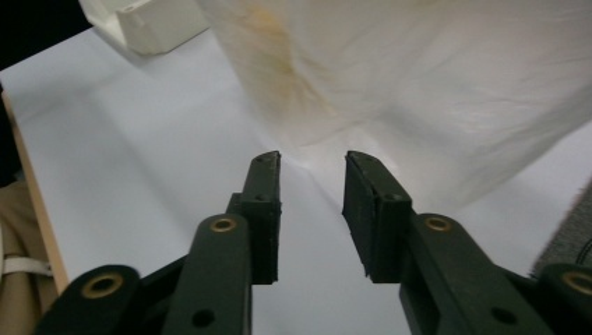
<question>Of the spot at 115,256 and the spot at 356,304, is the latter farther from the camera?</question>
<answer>no</answer>
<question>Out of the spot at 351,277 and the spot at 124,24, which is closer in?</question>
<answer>the spot at 351,277</answer>
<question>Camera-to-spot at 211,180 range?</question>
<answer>~30.2 cm</answer>
